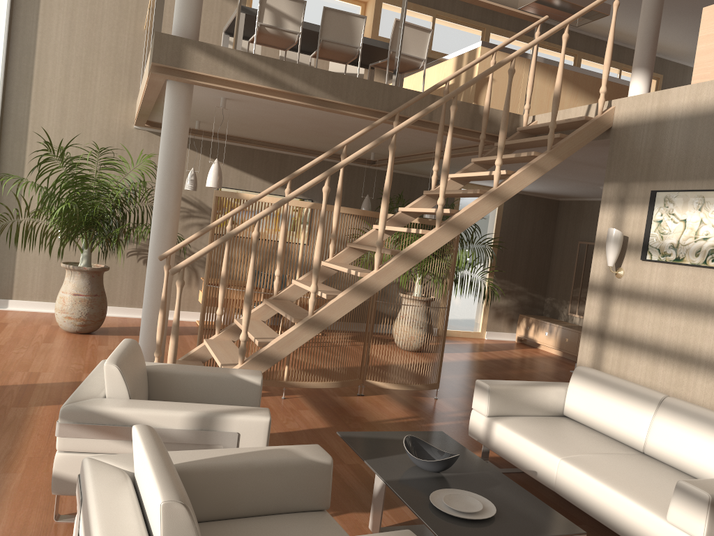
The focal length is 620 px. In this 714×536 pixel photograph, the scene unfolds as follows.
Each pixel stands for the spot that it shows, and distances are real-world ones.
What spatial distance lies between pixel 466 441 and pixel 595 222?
587 cm

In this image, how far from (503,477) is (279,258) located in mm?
2432

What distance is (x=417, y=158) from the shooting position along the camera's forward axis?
7.47 metres

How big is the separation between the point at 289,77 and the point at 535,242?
250 inches

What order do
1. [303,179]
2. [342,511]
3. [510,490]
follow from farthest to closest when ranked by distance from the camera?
1. [303,179]
2. [342,511]
3. [510,490]

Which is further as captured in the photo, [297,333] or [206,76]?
[206,76]

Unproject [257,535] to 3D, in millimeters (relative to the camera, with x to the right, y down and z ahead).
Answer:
(-335, 900, 2082)

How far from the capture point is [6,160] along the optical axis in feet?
23.7

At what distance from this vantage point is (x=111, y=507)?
70.2 inches

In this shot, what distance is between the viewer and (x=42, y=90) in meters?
7.28

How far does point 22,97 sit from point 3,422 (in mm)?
4788

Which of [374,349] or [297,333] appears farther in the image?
[374,349]

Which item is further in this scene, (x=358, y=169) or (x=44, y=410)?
(x=358, y=169)

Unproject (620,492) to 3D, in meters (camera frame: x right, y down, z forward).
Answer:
(1.26, 1.07, 2.96)

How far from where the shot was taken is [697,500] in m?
2.57

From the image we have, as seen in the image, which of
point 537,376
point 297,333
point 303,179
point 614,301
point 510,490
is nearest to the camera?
point 510,490

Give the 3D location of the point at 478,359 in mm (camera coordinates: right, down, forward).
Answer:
(1590, 1189, 8080)

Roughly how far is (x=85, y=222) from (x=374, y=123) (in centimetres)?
347

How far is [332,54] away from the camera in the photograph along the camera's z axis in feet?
19.9

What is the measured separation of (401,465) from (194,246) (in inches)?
222

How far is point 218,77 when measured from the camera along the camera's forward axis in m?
4.65

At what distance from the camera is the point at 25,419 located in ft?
13.0

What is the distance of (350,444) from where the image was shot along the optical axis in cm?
337
